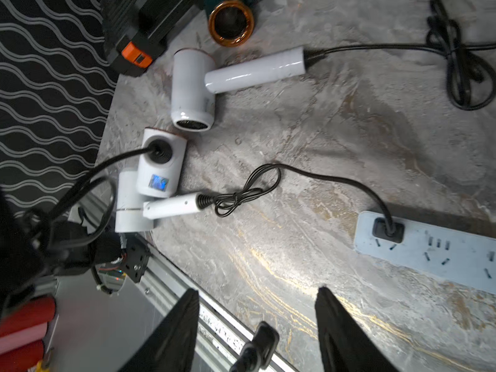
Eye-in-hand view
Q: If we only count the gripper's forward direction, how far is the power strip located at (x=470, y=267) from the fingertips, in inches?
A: 2.9 inches
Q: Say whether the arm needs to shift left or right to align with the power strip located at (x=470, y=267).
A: right
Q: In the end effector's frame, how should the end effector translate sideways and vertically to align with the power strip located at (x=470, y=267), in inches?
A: 7.4 inches to the right; 2.3 inches down
